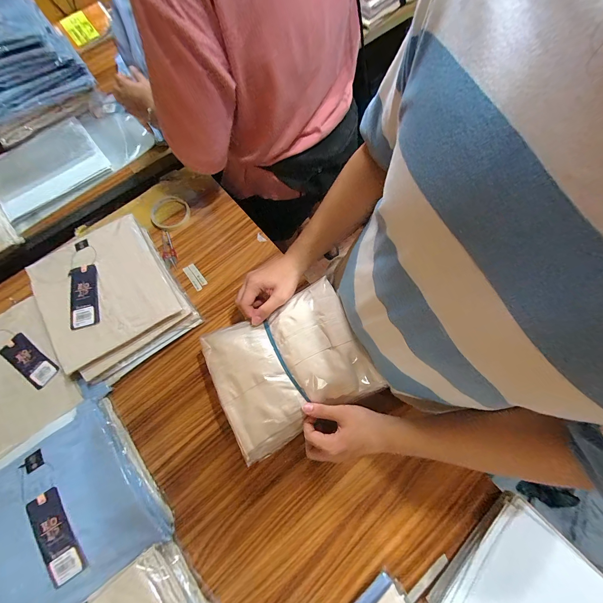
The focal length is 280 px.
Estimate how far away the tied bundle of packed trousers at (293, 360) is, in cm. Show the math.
Endpoints: (221, 404), (355, 337)
Physical span ≈ 24.7 cm
Span in the image = √((355 - 221)² + (404 - 337)²) = 150 px
Depth = focal length × physical span / span in the image = 280 × 24.7 / 150 = 46.1 cm
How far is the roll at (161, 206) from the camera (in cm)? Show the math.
Endpoints: (150, 213), (191, 213)
Physical span ≈ 9.4 cm
Span in the image = 191 - 150 = 41 px
Depth = focal length × physical span / span in the image = 280 × 9.4 / 41 = 64.2 cm
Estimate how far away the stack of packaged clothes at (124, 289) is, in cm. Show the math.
Endpoints: (51, 342), (168, 269)
Physical span ≈ 26.9 cm
Span in the image = √((168 - 51)² + (342 - 269)²) = 138 px
Depth = focal length × physical span / span in the image = 280 × 26.9 / 138 = 54.6 cm
